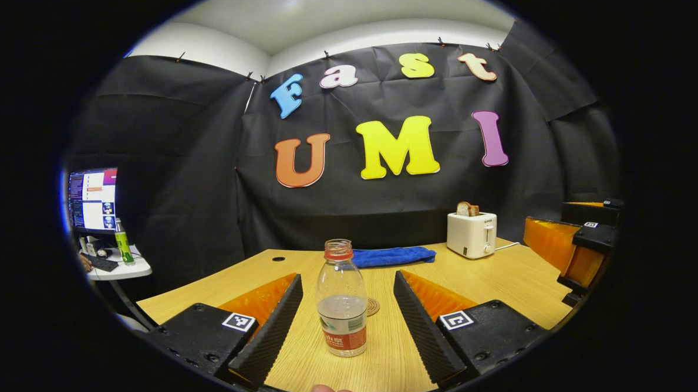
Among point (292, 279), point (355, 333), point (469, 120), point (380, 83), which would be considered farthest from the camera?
point (380, 83)

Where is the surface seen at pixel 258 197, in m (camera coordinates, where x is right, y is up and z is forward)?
(-0.451, -0.005, 0.858)

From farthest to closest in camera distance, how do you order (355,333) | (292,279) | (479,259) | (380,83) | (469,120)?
(380,83), (469,120), (479,259), (355,333), (292,279)

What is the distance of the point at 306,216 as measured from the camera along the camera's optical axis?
0.80 m

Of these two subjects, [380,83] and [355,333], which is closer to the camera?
[355,333]

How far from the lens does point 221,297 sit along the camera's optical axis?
0.31 metres

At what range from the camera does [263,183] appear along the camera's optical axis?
863 millimetres

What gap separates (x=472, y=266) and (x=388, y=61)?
3.930ft

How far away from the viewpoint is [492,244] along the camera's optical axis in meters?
0.45

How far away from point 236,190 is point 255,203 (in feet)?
0.49

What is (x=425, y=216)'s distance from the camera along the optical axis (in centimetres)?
70.7

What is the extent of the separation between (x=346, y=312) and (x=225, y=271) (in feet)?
1.77

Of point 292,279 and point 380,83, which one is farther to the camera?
point 380,83

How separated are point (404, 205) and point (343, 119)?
531 mm

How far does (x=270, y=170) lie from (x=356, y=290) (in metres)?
0.85

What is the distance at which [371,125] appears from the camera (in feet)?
2.58

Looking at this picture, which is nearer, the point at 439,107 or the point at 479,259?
the point at 479,259

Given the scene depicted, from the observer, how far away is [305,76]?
0.92 meters

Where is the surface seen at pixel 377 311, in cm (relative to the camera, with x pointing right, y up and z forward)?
(5.4, -25.8, 30.0)

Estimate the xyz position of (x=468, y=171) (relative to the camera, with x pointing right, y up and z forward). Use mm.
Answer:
(505, 121, 675)

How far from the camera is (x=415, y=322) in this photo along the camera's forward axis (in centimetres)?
8.2

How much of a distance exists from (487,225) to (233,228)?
1.09 meters

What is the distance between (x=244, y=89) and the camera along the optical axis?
956 mm
